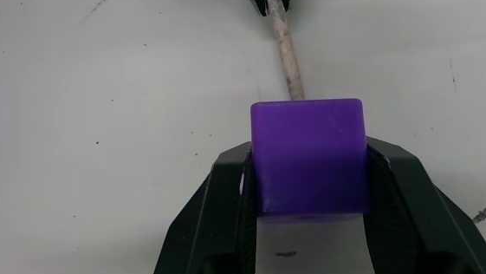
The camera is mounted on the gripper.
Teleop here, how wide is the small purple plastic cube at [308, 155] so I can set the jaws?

Best guess: 26 millimetres.

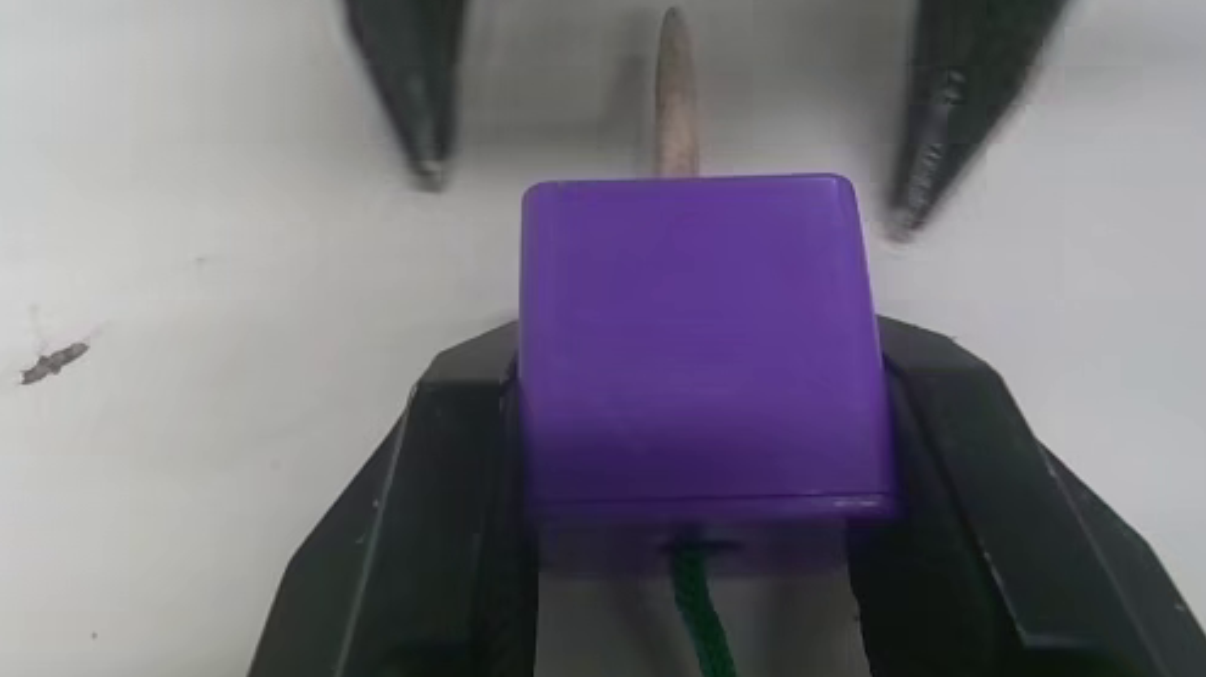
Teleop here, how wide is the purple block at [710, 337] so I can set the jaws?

Best guess: 28 millimetres.

